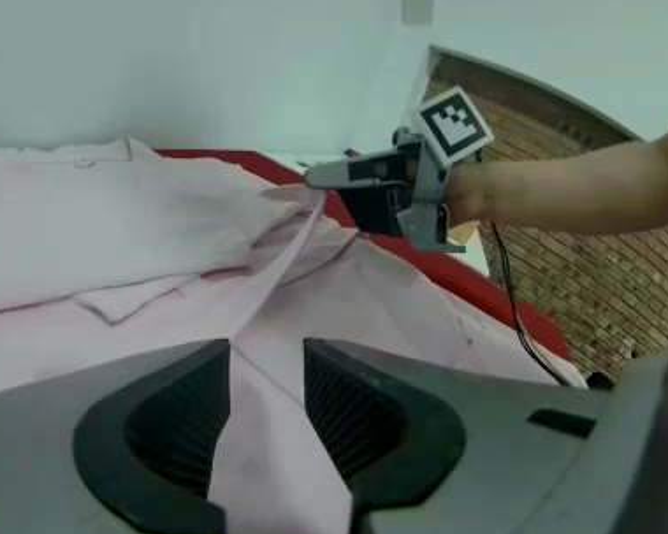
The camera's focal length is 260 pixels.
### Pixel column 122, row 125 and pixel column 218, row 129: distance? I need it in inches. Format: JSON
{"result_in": 9.1}

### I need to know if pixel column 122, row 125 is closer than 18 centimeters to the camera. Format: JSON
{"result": false}

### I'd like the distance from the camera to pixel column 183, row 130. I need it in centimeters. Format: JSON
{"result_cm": 43.1}

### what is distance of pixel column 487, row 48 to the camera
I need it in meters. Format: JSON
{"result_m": 0.922}

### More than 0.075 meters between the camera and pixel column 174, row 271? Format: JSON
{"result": true}

